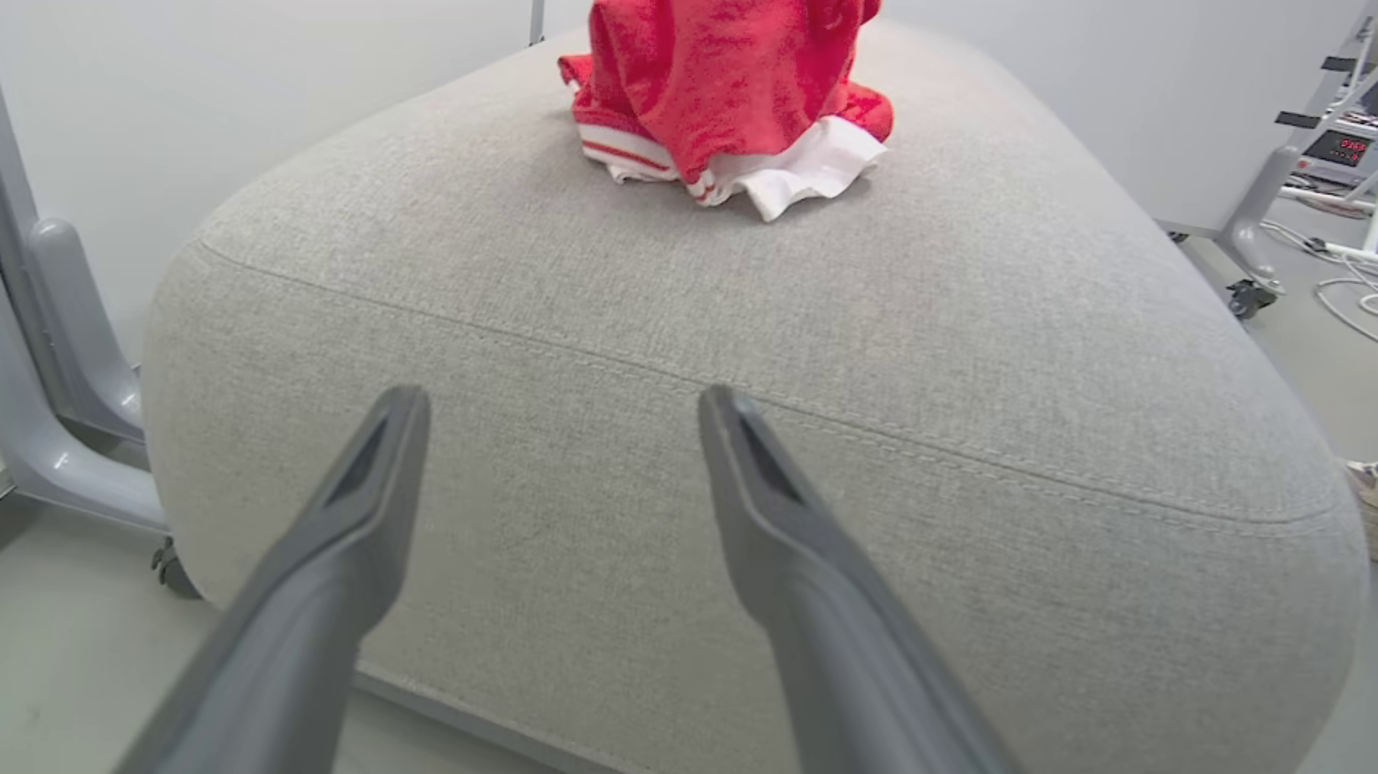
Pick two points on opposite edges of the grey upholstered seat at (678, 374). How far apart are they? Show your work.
True size: about 50.1 cm
Endpoints: (227, 199), (1357, 639)
Size in the image = sqrt((1357 - 227)^2 + (639 - 199)^2) = 1213 px
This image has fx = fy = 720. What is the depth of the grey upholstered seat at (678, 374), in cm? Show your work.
Distance from the camera = focal length * true size / size in the image = 720 * 50.1 / 1213 = 29.7 cm
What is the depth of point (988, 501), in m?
0.241
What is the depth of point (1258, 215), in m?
1.147
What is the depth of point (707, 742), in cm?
31.4
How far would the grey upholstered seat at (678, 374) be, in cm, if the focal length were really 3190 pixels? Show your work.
Distance from the camera = focal length * true size / size in the image = 3190 * 50.1 / 1213 = 131.8 cm
